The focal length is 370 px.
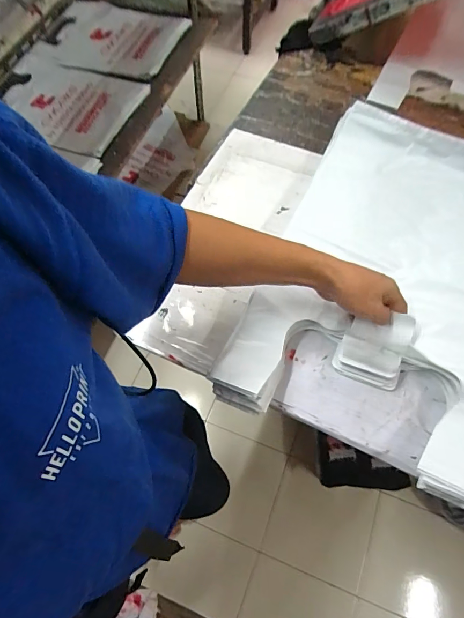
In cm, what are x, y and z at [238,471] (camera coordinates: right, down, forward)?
(2.1, 55.0, 122.2)

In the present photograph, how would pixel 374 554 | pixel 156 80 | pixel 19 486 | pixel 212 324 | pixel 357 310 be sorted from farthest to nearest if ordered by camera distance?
1. pixel 156 80
2. pixel 374 554
3. pixel 212 324
4. pixel 357 310
5. pixel 19 486

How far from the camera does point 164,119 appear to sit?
189.7cm

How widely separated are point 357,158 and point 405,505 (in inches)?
42.48

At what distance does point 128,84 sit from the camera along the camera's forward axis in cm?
139.0

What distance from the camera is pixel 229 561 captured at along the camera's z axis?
3.620 ft

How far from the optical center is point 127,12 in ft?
5.164

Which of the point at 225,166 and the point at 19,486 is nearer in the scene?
the point at 19,486

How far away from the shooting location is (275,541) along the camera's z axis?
3.684 ft

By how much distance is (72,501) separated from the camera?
9.64 inches

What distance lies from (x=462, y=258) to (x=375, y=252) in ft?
0.388

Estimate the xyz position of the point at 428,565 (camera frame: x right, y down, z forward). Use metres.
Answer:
(0.597, 0.782, 1.098)

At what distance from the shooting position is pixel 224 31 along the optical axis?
2.235 m

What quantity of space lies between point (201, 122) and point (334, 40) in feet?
3.954

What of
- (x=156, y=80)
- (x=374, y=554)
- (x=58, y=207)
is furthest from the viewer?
(x=156, y=80)

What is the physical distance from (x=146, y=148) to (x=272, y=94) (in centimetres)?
121.1

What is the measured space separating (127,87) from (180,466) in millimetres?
1351

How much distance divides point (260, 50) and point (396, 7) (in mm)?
1809

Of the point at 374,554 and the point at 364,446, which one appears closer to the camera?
the point at 364,446

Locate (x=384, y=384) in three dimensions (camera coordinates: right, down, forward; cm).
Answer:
(20.1, 10.2, 49.4)

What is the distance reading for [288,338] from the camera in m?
0.540

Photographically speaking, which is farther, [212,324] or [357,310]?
[212,324]

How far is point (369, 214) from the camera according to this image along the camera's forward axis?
611 mm
